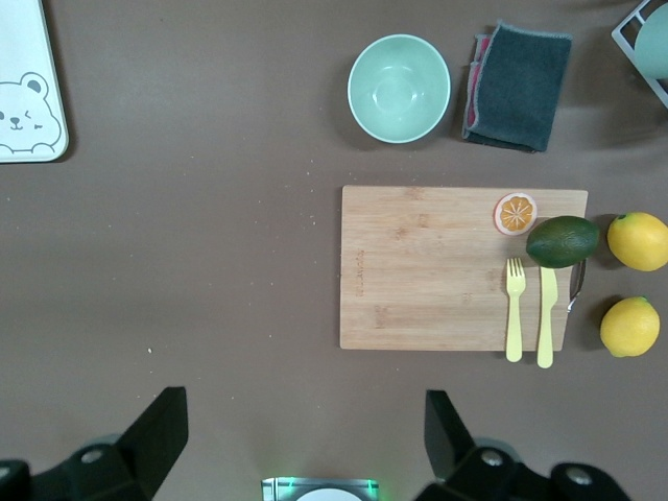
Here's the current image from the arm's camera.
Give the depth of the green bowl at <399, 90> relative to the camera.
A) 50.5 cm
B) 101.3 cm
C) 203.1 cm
A
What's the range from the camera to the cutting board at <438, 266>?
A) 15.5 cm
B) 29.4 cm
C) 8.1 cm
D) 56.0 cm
D
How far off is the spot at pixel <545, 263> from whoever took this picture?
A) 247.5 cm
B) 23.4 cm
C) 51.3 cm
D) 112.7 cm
C
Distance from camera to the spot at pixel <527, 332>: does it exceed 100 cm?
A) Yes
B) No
B
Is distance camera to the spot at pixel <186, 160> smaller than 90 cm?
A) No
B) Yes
B
